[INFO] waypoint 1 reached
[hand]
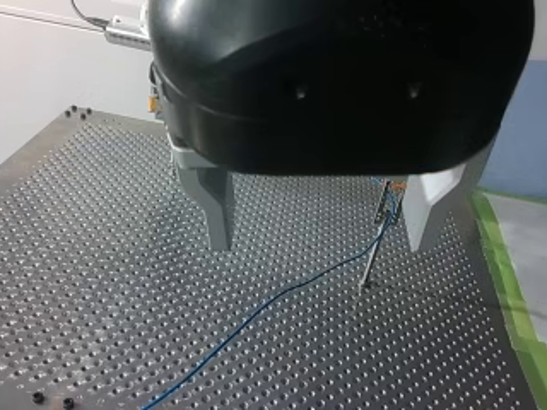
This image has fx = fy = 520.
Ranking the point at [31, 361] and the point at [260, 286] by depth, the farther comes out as the point at [260, 286].
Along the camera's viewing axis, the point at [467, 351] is 65 cm out.
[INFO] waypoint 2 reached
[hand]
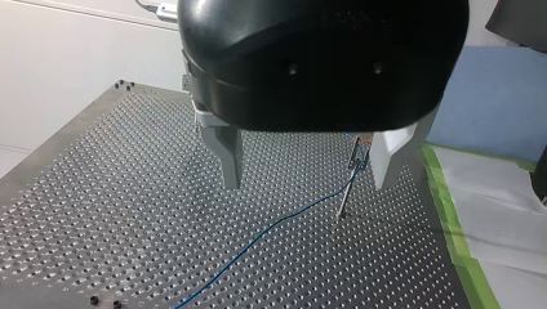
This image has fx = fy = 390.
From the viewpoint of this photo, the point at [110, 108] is 92 cm away.
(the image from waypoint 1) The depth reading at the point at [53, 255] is 68 cm.
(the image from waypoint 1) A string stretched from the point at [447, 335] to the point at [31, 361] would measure 49 cm.
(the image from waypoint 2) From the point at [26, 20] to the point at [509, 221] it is 170 cm.
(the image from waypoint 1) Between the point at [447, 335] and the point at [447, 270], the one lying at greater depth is the point at [447, 270].
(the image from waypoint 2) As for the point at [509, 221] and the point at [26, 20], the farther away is the point at [26, 20].
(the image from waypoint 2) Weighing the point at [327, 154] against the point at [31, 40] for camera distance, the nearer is the point at [327, 154].
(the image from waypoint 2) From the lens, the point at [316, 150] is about 93 cm away.
